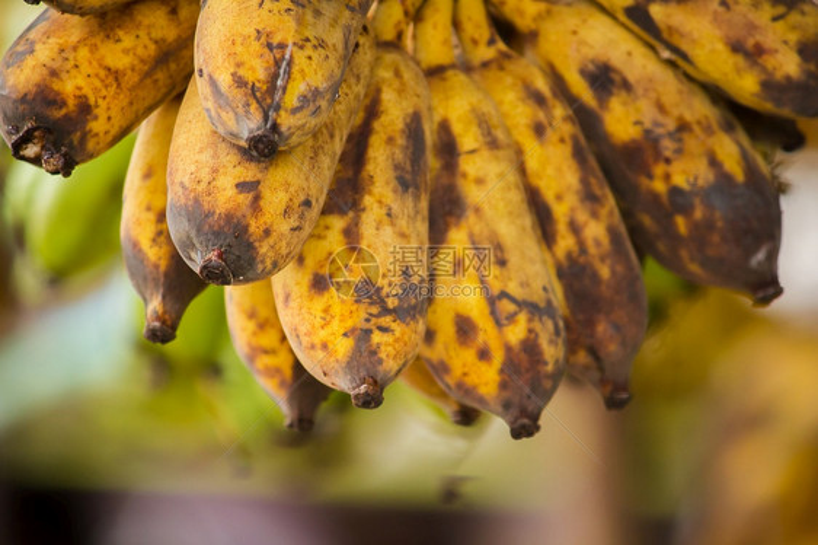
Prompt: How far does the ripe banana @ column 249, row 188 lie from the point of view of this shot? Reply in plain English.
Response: The camera sees the ripe banana @ column 249, row 188 at a depth of 15.0 inches.

